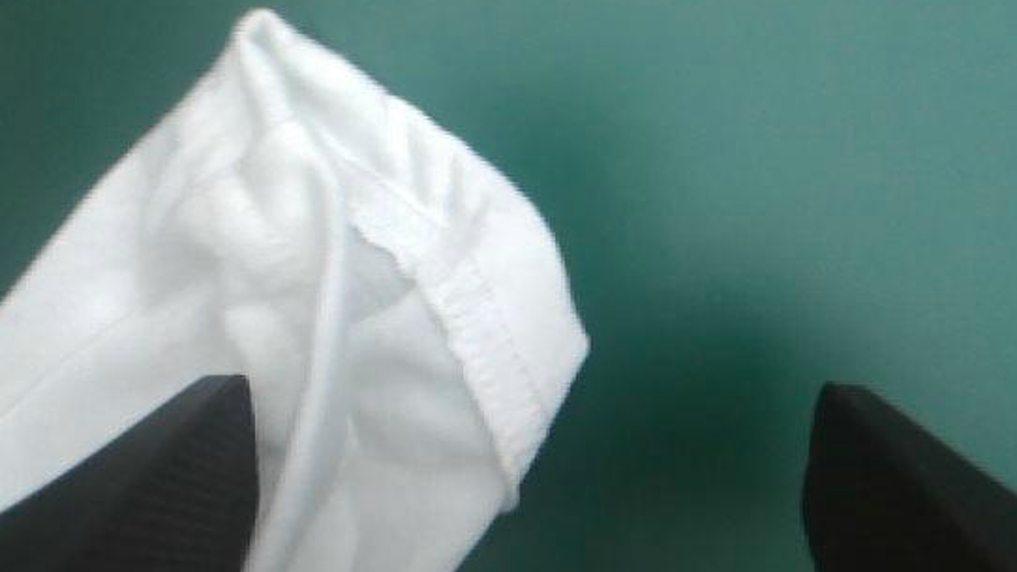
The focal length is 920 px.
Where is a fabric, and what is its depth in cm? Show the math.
Pixel: (297, 237)
Opposite edges: (49, 242), (469, 544)
Apparent span = √((469 - 49)² + (544 - 242)²) = 517 px
True span ≈ 7.8 cm
Depth = focal length · true span / apparent span = 920 · 7.8 / 517 = 13.9 cm
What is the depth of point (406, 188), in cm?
13.9
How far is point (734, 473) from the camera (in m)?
0.146
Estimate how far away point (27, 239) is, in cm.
14.9
